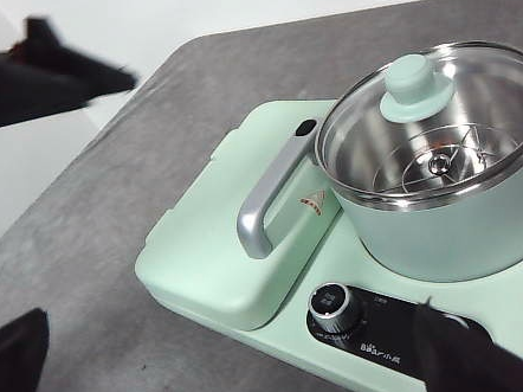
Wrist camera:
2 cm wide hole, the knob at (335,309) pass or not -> No
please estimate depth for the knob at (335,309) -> 39.1 cm
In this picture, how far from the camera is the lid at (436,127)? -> 35.4 cm
